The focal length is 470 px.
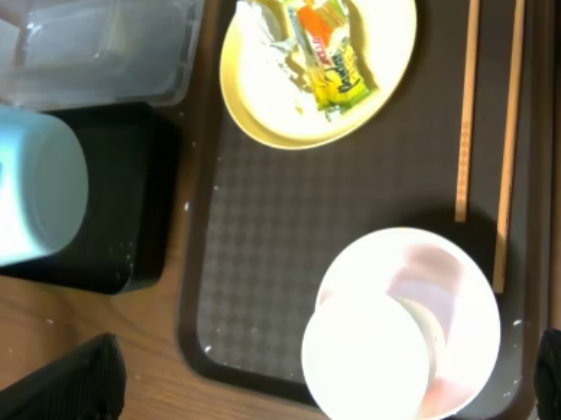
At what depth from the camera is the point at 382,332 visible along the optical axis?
25.4 centimetres

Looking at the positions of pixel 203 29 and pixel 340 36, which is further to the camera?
pixel 203 29

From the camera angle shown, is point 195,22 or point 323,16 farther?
point 195,22

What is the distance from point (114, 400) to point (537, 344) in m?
0.275

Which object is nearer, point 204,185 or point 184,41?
point 204,185

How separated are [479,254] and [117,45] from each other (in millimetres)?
345

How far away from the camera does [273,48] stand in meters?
0.400

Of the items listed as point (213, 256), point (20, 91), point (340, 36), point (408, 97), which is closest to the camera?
point (408, 97)

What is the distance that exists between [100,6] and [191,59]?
17.8 centimetres

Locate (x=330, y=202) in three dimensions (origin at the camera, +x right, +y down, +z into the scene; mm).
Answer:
(41, -6, 378)

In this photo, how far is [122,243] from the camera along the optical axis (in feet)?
1.626

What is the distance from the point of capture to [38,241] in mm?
328

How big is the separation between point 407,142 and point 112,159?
0.330 metres

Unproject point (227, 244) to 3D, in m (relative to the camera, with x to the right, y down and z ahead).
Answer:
(-0.046, 0.031, 0.427)

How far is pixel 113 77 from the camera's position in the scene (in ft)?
1.476

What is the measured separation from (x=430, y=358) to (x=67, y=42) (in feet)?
1.897

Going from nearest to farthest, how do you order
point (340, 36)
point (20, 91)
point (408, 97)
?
1. point (408, 97)
2. point (340, 36)
3. point (20, 91)

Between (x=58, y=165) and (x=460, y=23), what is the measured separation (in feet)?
1.020

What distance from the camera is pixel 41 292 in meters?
0.555

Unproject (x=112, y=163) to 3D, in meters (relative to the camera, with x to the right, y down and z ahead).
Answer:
(-0.182, -0.051, 0.526)

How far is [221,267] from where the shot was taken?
16.80 inches

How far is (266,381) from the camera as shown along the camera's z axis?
15.12 inches

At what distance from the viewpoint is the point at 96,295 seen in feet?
1.666
